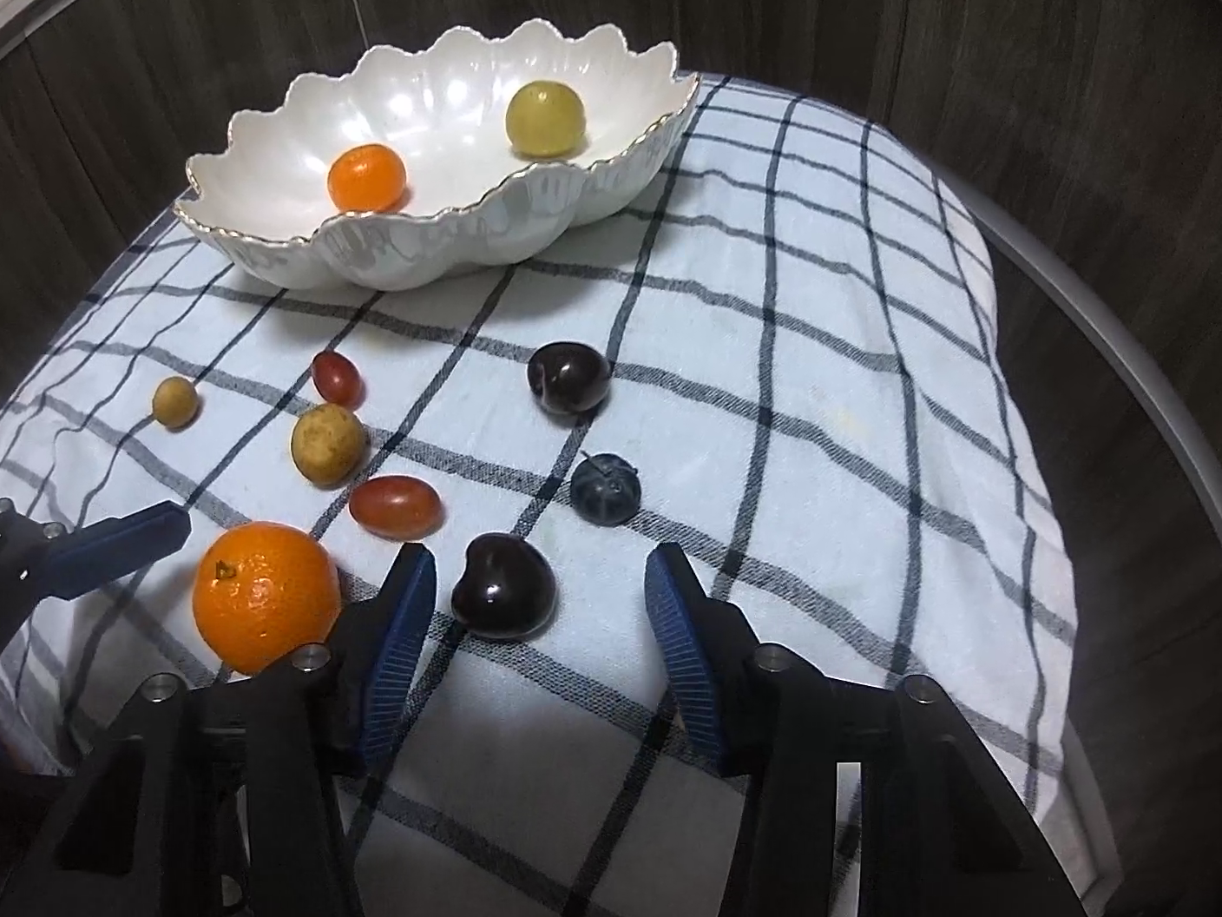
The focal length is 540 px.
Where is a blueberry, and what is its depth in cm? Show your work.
Pixel: (604, 491)
Edge pixels: (568, 490), (641, 490)
Size in the image = 641 - 568 = 73 px
Real size: about 2.1 cm
Depth = focal length * real size / size in the image = 540 * 2.1 / 73 = 15.5 cm
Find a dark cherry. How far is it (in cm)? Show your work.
Pixel: (503, 584)
Edge pixels: (462, 574), (556, 606)
Size in the image = sqrt((556 - 462)^2 + (606 - 574)^2) = 99 px
Real size: about 2.5 cm
Depth = focal length * real size / size in the image = 540 * 2.5 / 99 = 13.6 cm
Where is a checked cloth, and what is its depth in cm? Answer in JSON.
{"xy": [835, 378], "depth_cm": 17.5}
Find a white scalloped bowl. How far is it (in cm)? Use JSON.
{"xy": [444, 246], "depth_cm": 18.4}
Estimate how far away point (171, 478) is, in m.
0.185
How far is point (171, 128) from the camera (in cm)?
46.4
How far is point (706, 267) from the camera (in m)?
0.222
